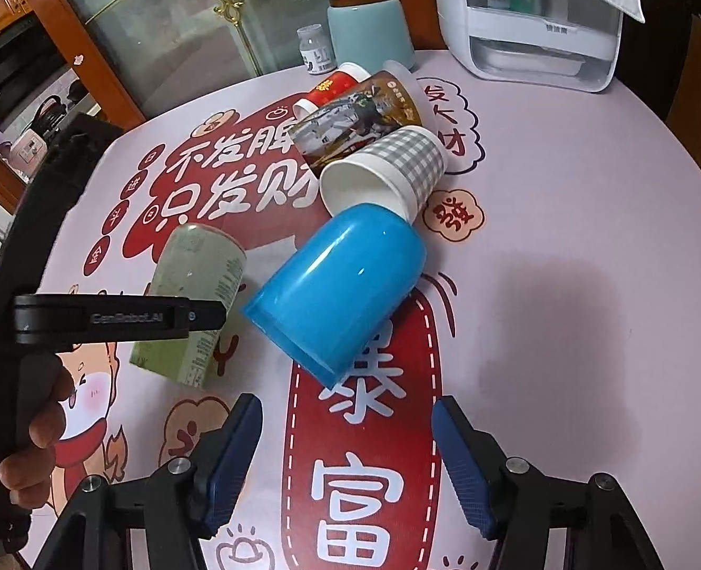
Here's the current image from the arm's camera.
Operator: How far into the scene is the blue cup at column 342, row 287, counting from the camera? [cm] Round it.
Robot: The depth is 17 centimeters.
Operator: How far do you reckon the blue cup at column 342, row 287 is from the spot at pixel column 524, row 123? [cm] Round it.
Robot: It comes to 31 centimeters.
Operator: What distance is the spot at pixel column 140, row 474 from the camera at? [cm] Round it.
Robot: The spot at pixel column 140, row 474 sits about 19 centimeters away.
